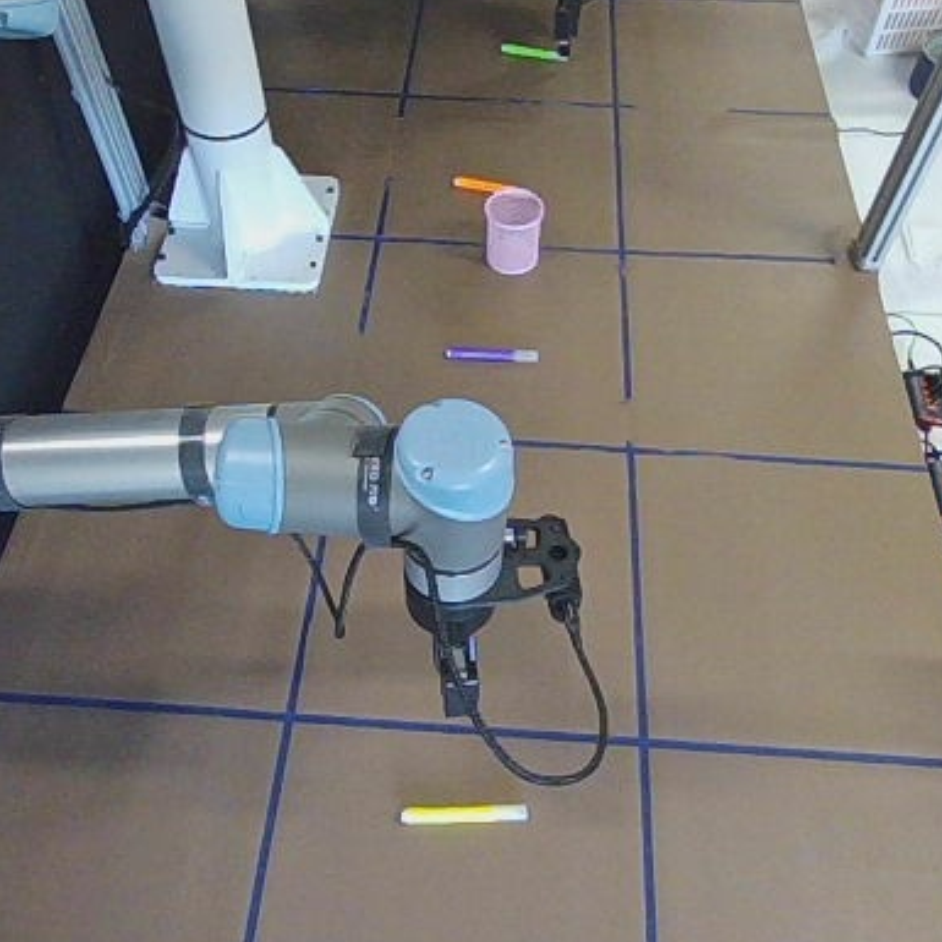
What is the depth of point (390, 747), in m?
1.003
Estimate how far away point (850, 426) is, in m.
1.260
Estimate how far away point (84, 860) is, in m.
0.938
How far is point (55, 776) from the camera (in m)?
0.983
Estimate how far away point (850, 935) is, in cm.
89.6
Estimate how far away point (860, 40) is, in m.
1.985
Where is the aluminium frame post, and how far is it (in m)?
(869, 250), 1.411 m
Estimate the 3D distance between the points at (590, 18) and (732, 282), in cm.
80.0
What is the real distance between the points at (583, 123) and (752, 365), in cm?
62.2
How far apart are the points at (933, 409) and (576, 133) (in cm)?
77.8
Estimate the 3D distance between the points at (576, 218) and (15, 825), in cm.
117.3
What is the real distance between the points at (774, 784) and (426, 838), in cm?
38.0
